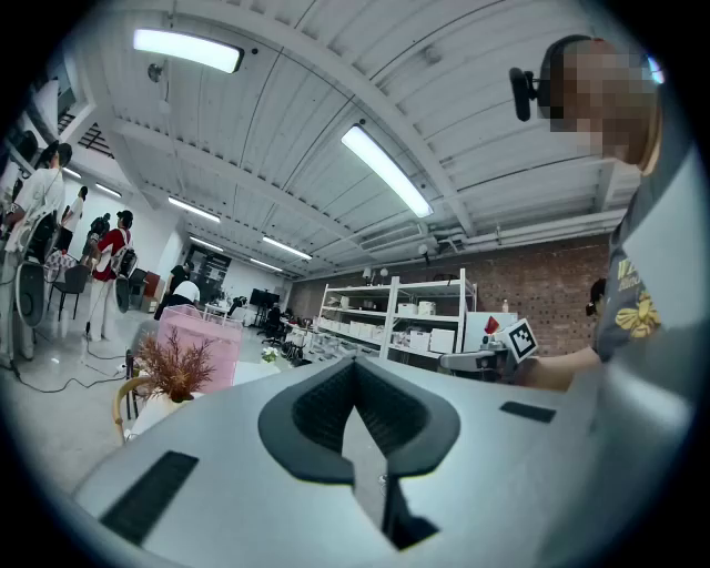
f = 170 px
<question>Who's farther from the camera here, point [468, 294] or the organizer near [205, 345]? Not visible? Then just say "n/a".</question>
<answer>Point [468, 294].</answer>
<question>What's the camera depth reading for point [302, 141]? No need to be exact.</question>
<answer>148 cm.</answer>
